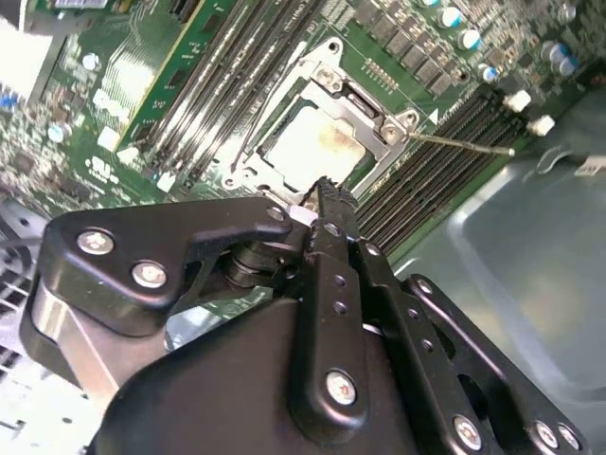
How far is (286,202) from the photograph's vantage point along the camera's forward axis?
8.82 inches

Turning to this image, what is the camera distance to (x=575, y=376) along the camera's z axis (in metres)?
0.131

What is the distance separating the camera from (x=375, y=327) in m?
0.094

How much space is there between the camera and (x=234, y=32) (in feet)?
0.594

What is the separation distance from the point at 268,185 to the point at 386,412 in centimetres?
16.3

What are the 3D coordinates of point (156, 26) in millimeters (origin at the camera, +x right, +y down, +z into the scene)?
(-71, -98, 183)

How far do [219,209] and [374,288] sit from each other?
0.047m

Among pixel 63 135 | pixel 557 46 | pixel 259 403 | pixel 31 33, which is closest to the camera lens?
pixel 259 403

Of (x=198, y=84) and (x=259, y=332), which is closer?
(x=259, y=332)

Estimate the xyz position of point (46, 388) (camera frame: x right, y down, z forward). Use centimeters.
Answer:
(-13.3, 8.5, 19.5)

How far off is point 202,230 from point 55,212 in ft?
0.652

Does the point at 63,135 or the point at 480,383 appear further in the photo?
the point at 63,135

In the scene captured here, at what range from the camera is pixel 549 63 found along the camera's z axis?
0.189m

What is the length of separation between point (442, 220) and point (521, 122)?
0.231 feet

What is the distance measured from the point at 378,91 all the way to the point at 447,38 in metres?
0.041

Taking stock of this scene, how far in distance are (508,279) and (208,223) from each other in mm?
150

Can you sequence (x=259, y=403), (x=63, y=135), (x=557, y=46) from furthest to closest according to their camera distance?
(x=63, y=135) → (x=557, y=46) → (x=259, y=403)

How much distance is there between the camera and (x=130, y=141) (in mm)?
186

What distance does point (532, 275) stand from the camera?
16.8 cm

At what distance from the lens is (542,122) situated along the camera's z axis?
0.187 meters

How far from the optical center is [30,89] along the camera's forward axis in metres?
0.192

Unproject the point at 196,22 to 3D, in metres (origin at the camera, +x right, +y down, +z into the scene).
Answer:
(-0.044, -0.085, 0.156)
